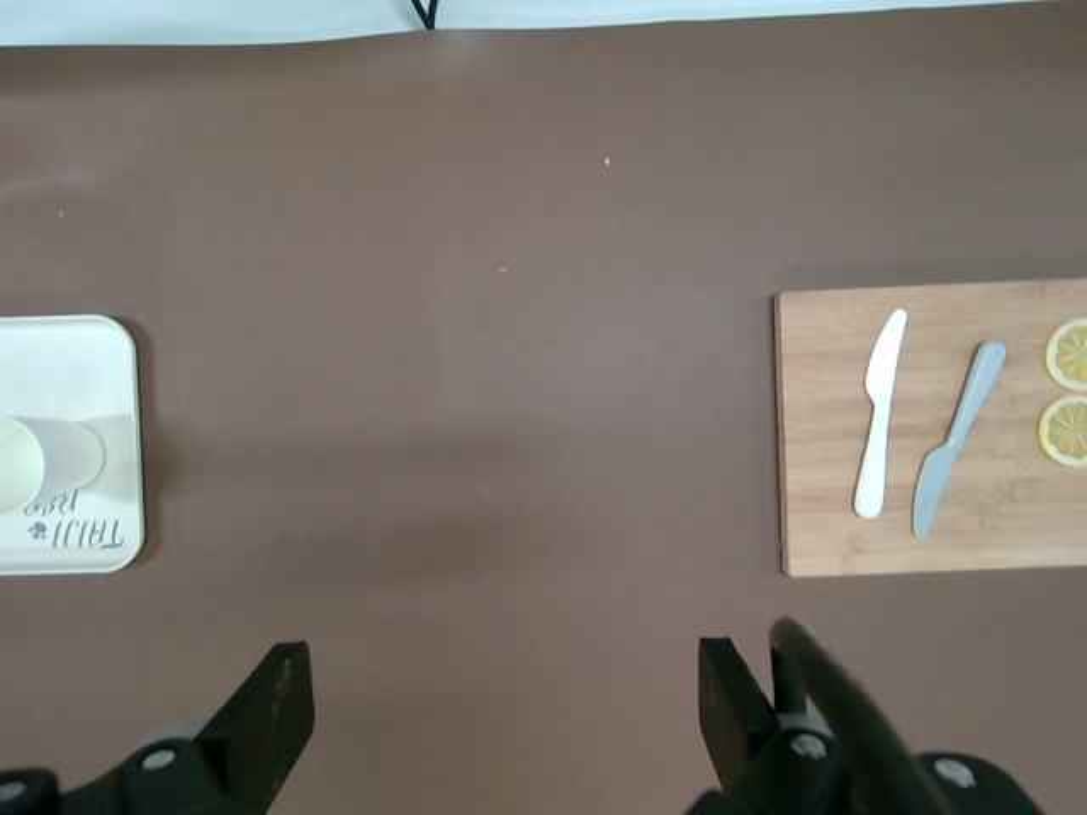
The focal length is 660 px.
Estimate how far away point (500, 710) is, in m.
0.568
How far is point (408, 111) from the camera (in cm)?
55.2
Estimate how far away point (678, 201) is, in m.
0.551
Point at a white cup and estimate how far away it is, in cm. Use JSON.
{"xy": [51, 457], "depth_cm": 49.9}
